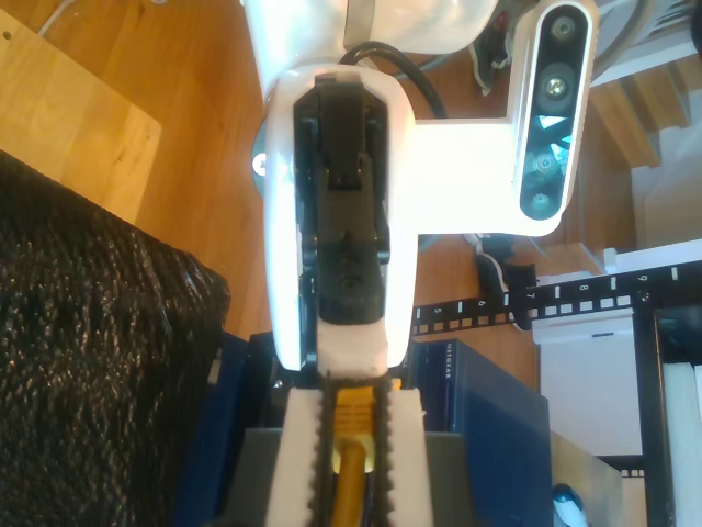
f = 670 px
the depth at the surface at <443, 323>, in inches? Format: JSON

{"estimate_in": 24.2}

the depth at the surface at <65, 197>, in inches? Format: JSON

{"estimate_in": 20.8}

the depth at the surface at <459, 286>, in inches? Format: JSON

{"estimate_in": 110.1}

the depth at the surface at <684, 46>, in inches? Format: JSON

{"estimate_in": 124.1}

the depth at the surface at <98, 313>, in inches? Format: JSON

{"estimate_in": 21.2}

